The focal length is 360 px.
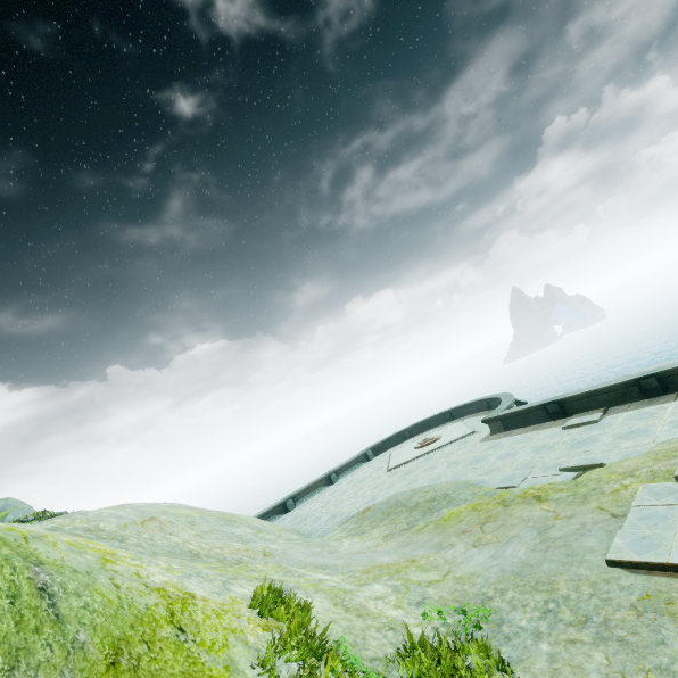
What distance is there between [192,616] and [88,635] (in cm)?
115

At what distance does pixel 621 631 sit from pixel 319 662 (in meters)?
3.68

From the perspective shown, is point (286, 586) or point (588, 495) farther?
point (588, 495)

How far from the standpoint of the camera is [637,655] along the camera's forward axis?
389 cm

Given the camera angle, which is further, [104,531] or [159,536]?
[159,536]

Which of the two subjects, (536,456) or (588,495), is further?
(536,456)

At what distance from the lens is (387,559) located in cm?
842

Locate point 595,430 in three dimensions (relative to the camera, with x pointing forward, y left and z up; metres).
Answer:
(12.64, -9.11, -3.29)

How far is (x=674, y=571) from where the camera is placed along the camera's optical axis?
4747 mm

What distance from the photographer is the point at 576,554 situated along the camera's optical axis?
6.00 m

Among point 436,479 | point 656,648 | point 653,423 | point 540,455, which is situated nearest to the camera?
point 656,648

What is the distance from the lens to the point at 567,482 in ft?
28.5

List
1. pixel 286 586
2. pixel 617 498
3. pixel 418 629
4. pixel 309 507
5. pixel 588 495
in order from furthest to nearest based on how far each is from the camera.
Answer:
pixel 309 507, pixel 588 495, pixel 617 498, pixel 286 586, pixel 418 629

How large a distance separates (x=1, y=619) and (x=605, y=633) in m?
6.65

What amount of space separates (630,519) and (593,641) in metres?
2.64

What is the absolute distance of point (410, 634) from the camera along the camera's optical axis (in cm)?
501

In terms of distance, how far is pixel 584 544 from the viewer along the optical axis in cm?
616

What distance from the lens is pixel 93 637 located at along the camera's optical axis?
150 inches

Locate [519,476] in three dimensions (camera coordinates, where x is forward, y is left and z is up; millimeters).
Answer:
(11433, -5779, -4421)

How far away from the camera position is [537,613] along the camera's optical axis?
511 centimetres

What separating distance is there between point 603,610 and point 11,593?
6.97 meters

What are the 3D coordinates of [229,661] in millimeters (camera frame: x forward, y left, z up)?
(4209, 1266, -3760)

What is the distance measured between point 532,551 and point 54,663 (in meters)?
7.12
